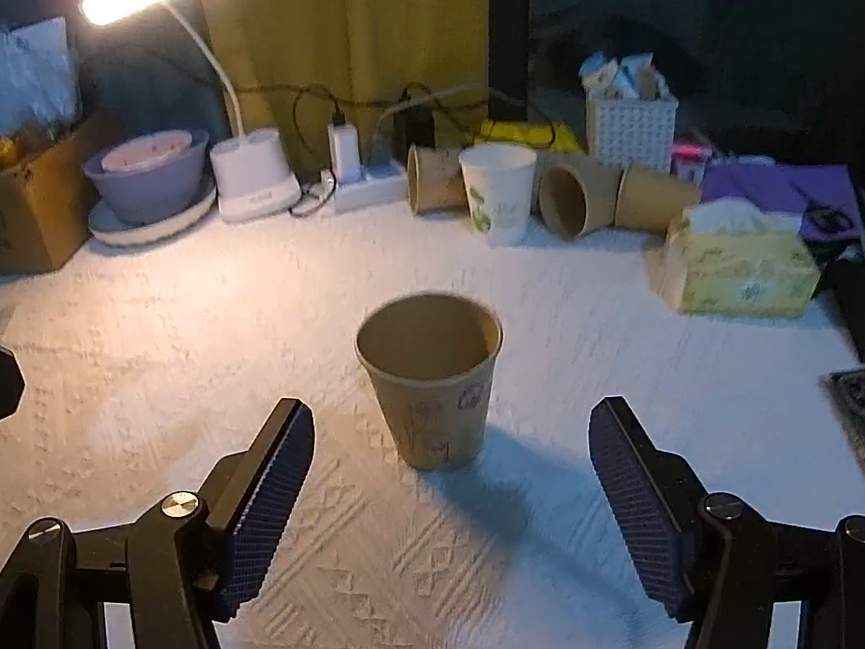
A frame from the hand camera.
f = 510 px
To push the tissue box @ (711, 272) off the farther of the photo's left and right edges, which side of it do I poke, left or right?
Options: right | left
right
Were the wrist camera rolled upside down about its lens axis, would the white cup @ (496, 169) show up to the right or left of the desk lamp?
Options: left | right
left
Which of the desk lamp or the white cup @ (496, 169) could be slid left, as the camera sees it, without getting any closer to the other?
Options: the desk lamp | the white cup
the desk lamp
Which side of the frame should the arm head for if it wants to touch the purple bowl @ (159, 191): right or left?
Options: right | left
left
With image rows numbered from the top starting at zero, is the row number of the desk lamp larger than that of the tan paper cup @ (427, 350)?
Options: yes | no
no
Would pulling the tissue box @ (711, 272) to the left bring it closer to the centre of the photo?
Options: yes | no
yes
